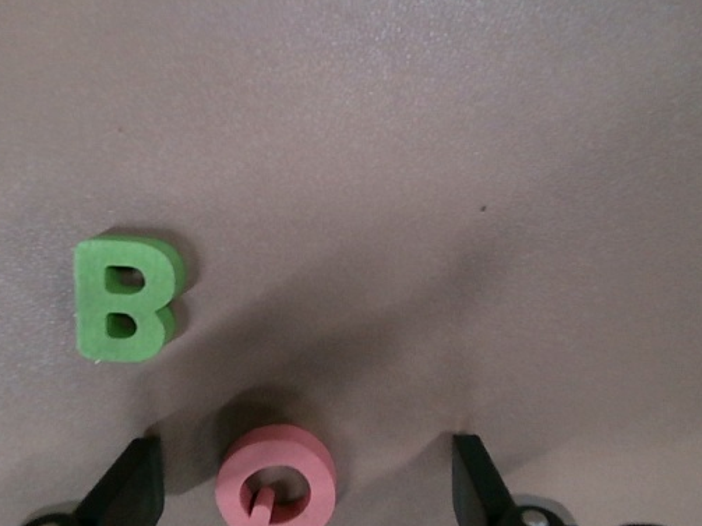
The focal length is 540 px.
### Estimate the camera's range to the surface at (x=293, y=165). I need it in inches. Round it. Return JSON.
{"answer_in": 5}

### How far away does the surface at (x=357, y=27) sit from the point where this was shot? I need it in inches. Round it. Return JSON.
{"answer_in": 5}

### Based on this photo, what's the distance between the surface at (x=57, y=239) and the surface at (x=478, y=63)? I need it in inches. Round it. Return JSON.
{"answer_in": 5}

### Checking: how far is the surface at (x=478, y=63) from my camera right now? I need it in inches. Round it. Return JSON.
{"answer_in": 5}

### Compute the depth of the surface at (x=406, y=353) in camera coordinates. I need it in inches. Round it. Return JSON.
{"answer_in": 6}

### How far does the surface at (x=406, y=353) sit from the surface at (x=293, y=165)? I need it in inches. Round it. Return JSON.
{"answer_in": 2}

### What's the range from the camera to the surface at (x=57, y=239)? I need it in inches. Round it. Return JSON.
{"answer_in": 5}

